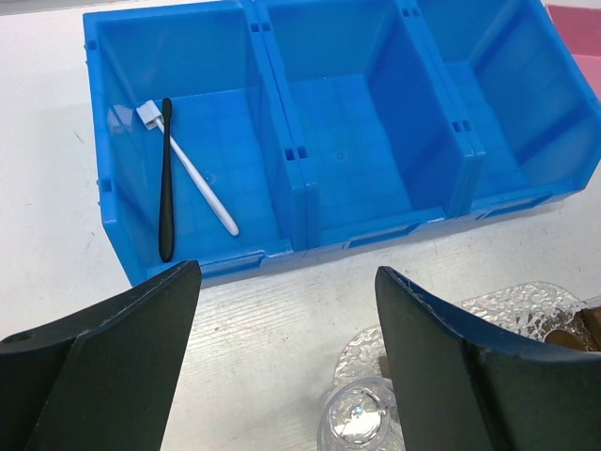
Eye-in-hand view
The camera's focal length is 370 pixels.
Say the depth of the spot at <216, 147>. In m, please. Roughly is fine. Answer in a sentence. Measured from the camera, the spot at <216, 147> is 0.41 m away.
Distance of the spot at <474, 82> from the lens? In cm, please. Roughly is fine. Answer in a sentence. The distance between the lens and the spot at <474, 82> is 48 cm.
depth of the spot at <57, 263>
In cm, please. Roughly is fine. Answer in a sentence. The range from the camera to the spot at <57, 263> is 36 cm.
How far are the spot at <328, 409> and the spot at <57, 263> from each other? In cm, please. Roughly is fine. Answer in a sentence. The spot at <57, 263> lies at a distance from the spot at <328, 409> of about 29 cm.
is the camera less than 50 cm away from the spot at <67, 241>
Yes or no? Yes
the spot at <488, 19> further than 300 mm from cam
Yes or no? Yes
